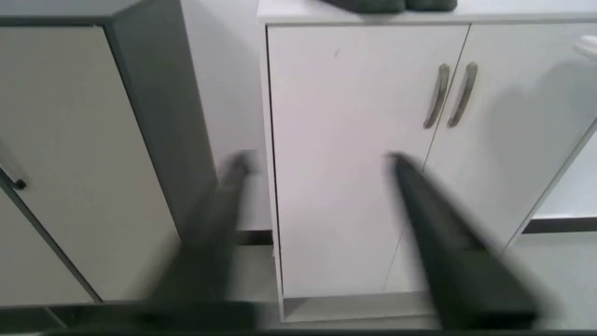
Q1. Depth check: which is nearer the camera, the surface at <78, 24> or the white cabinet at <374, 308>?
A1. the surface at <78, 24>

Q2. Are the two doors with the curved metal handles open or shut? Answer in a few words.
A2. both shut

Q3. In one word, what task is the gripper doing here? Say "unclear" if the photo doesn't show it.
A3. unclear

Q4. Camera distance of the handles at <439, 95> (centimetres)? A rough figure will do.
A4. 31 centimeters

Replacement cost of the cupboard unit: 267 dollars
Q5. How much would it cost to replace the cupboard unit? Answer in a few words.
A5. 267 dollars

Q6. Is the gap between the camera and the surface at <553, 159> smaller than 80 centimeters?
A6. yep

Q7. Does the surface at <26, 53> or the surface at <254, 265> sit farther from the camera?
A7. the surface at <254, 265>

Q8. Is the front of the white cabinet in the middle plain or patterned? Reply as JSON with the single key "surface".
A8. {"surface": "plain"}

